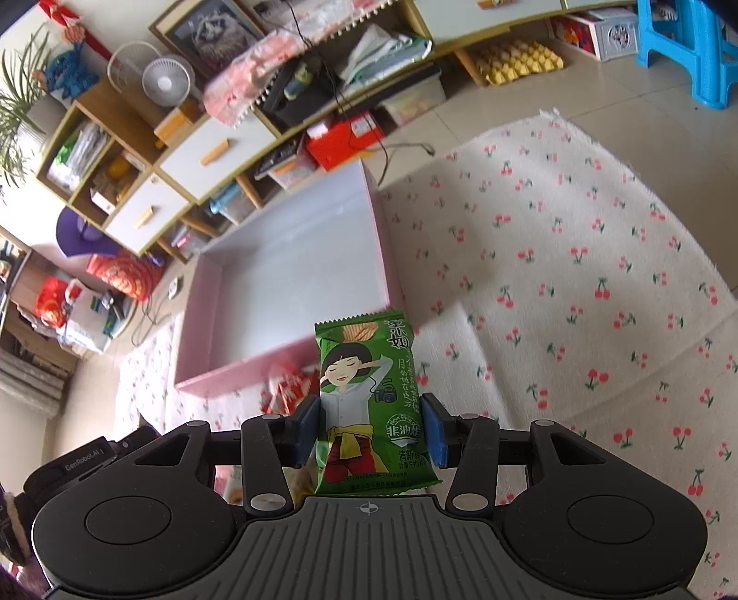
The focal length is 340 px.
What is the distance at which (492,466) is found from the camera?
6.7cm

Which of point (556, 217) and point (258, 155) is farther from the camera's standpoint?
point (258, 155)

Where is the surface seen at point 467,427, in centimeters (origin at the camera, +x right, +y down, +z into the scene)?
(2.7, 3.0, 9.0)

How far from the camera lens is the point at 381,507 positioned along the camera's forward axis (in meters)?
0.056

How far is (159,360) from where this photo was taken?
1.475 feet

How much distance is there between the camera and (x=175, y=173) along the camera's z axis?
923 millimetres

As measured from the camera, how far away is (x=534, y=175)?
275 mm

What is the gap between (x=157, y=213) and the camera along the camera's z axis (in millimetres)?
1031

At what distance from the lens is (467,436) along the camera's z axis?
0.294ft

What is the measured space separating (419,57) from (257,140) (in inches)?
21.16

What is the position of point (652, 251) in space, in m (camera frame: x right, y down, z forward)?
(0.209, -0.049, 0.188)

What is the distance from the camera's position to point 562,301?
8.71 inches

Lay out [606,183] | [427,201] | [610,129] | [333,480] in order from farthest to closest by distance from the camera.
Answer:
[610,129] > [427,201] > [606,183] > [333,480]

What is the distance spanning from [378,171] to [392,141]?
0.138 meters

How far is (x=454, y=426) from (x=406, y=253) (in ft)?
0.773

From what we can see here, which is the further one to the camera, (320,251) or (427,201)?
(320,251)

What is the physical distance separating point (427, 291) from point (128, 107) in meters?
1.220

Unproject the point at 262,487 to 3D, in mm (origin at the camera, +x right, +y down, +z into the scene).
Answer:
(-22, 34, 61)

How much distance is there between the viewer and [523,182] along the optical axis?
280 millimetres

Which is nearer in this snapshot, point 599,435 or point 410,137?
point 599,435

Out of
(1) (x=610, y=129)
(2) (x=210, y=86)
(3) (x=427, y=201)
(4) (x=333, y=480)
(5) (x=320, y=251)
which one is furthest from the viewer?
(2) (x=210, y=86)

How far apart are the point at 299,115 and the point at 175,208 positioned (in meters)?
0.553

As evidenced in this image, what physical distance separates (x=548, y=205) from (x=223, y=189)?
1.153m
